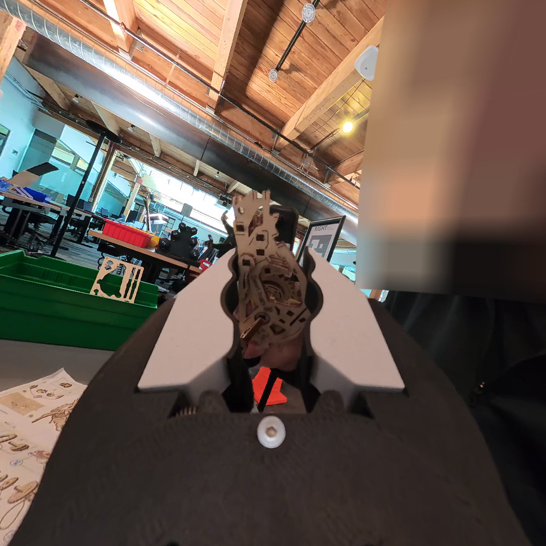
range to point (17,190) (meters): 2.62
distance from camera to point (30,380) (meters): 0.30
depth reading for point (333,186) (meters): 4.82
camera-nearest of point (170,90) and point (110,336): point (110,336)
